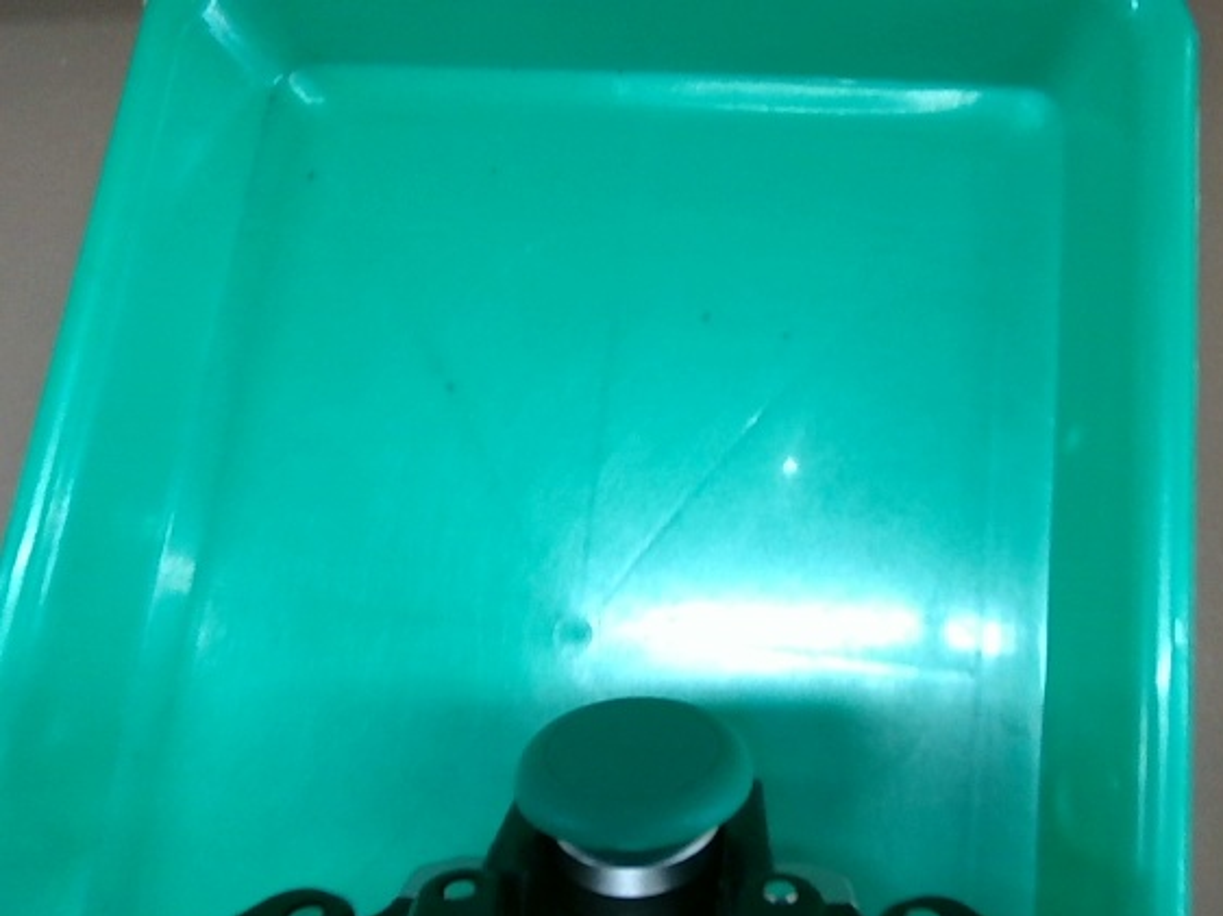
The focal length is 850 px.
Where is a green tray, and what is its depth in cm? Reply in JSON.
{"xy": [534, 357], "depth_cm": 21.1}
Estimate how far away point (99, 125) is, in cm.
23.7
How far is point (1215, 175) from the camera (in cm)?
20.6
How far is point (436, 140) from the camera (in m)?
0.226
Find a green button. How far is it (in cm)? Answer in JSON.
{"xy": [625, 777], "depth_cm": 13.2}
